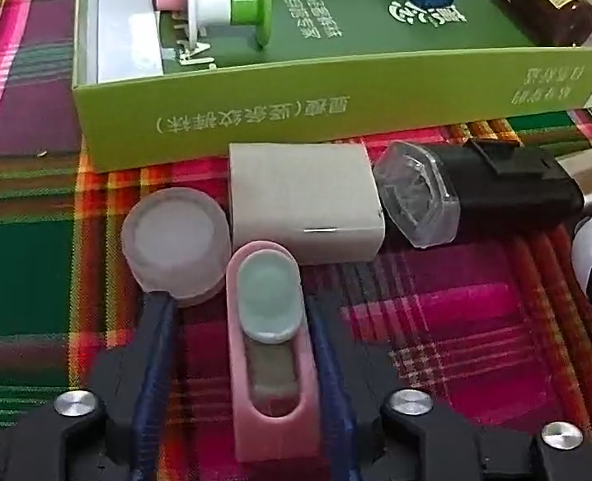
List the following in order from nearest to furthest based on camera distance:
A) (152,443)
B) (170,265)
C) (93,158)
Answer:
(152,443) < (170,265) < (93,158)

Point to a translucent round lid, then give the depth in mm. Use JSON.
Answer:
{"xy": [173, 242], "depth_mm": 121}

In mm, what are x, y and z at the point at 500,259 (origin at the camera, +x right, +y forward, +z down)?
(64, 150, 7)

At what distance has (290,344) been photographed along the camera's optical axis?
0.354 feet

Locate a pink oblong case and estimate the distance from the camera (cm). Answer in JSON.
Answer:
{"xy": [269, 347], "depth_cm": 10.7}

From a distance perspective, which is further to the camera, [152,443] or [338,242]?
[338,242]

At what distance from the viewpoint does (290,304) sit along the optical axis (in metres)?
0.110

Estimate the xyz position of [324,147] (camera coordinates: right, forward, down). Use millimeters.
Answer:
(8, 140, -26)

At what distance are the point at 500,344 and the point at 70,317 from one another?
118 mm

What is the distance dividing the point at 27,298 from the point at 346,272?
0.089m

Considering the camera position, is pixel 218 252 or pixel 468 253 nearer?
pixel 218 252

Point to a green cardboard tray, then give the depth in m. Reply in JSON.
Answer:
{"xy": [321, 104], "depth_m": 0.149}

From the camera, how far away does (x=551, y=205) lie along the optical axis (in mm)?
138

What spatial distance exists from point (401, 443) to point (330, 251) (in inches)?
2.40

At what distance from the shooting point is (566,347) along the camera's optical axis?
0.444 feet

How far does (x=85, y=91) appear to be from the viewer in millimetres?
120

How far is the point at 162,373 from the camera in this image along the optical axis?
0.093m

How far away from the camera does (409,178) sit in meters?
0.125

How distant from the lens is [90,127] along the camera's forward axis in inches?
5.16

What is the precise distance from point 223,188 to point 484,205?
76 mm
